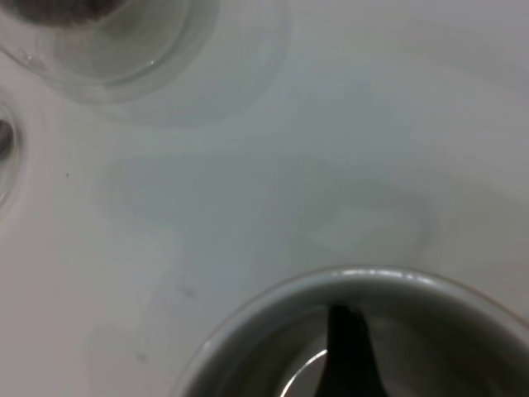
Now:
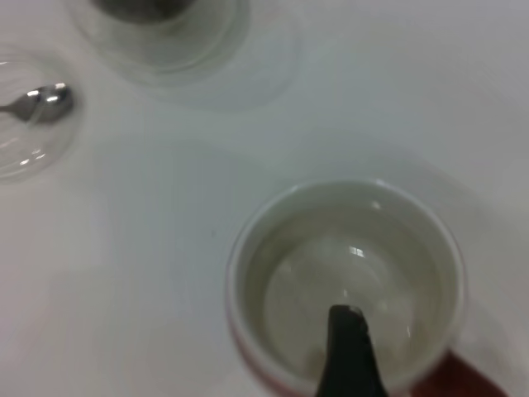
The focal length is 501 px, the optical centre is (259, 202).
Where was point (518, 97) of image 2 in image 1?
out of view
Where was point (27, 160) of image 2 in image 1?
out of view
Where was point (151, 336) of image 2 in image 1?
out of view
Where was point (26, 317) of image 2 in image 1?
out of view
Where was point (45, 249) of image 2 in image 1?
out of view
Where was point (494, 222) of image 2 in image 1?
out of view
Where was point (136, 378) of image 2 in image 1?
out of view
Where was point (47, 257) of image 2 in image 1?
out of view
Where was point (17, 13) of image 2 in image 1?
out of view
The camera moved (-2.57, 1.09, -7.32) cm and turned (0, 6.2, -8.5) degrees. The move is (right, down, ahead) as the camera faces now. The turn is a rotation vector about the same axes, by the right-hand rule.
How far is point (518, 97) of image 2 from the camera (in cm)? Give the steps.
Match in image 1: out of view, so can't triangulate
Depth by eye ≈ 27.0 cm
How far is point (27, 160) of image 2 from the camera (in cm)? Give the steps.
Match in image 1: out of view, so can't triangulate
Depth by eye ≈ 28.0 cm
